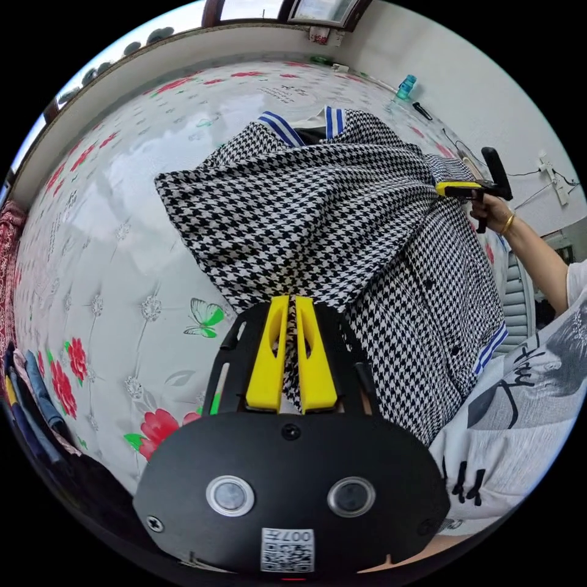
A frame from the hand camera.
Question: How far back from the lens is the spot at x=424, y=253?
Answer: 21 centimeters.

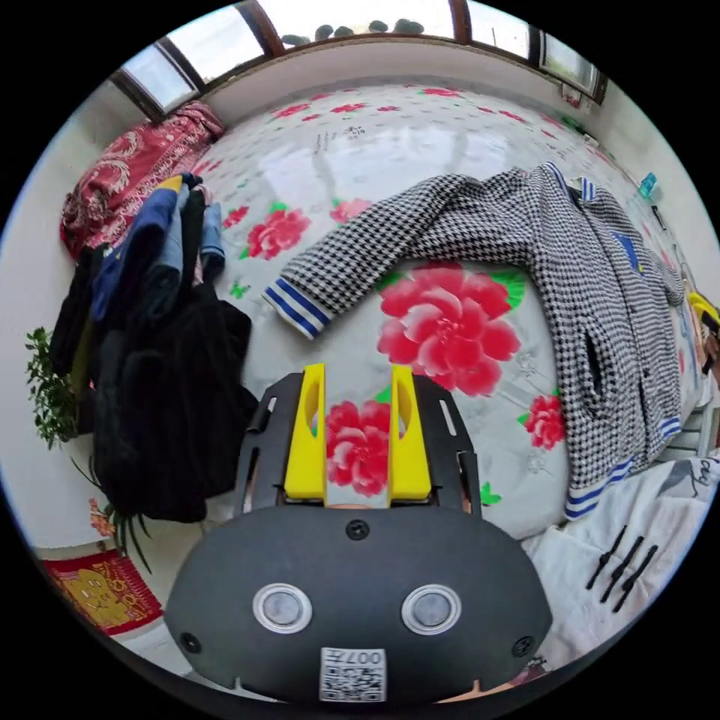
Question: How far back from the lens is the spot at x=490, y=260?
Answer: 29 centimeters.

